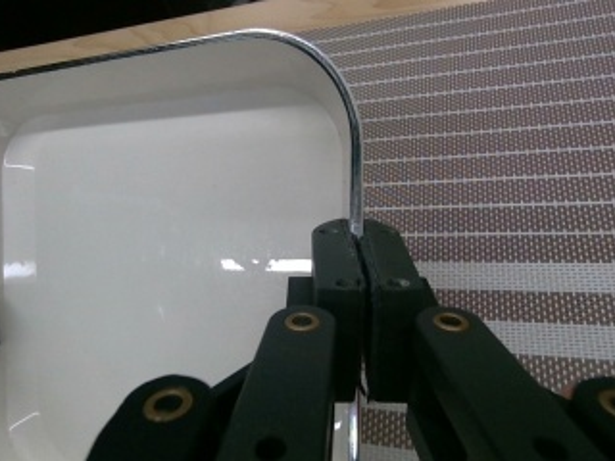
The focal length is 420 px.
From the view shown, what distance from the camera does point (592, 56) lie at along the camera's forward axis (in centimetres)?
18.5

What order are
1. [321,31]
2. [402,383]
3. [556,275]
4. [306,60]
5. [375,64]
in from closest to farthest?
[402,383] → [306,60] → [556,275] → [375,64] → [321,31]

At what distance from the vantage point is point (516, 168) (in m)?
0.17

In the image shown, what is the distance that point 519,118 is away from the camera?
0.18 m

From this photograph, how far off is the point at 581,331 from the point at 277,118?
124 mm

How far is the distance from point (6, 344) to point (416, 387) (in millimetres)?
157

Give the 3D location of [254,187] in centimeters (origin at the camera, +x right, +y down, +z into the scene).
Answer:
(-1.7, -1.4, 13.5)

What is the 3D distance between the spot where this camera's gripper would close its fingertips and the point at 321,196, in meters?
0.02

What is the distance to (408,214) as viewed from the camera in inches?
7.00

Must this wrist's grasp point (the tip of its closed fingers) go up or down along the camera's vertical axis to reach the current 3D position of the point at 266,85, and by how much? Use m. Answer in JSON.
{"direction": "up", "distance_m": 0.054}

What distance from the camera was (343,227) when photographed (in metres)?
0.10

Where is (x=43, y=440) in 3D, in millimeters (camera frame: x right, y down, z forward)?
(-100, 80, 160)

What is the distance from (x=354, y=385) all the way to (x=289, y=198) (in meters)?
0.07

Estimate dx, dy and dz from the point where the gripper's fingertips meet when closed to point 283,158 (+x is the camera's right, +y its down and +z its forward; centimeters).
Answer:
(-1.9, -2.9, 2.0)

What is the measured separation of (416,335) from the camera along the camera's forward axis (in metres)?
0.07

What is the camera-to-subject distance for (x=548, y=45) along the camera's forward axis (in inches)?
7.68

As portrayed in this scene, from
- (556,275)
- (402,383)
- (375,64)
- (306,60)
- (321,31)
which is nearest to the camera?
(402,383)

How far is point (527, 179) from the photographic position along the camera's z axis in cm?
16.8

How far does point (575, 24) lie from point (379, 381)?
209 mm

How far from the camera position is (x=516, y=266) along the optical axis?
15.4 centimetres

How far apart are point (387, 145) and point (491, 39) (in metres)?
0.08

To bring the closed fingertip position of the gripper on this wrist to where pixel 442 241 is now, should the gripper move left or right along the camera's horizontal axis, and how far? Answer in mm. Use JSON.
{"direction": "right", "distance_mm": 43}

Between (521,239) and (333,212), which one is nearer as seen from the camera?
(333,212)

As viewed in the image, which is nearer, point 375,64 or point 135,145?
point 135,145

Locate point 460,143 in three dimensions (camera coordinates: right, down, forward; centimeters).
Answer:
(6.9, -3.9, 18.6)

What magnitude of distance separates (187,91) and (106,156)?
0.04 metres

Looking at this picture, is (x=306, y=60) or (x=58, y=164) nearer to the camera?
(x=306, y=60)
